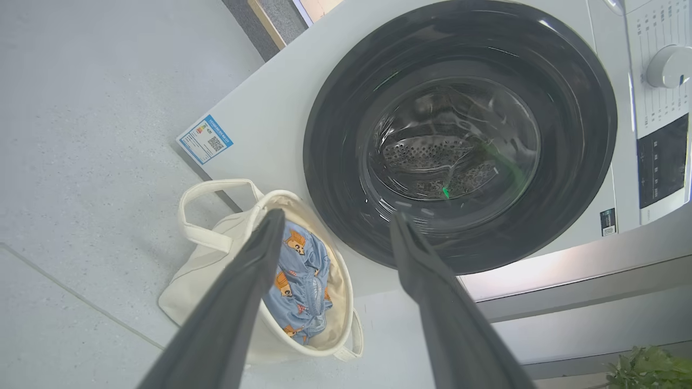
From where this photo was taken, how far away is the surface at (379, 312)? about 44 inches
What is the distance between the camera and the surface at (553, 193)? about 18 inches
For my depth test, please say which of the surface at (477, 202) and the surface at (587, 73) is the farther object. the surface at (477, 202)
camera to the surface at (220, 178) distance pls about 24 inches
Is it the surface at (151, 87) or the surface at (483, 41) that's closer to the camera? the surface at (483, 41)
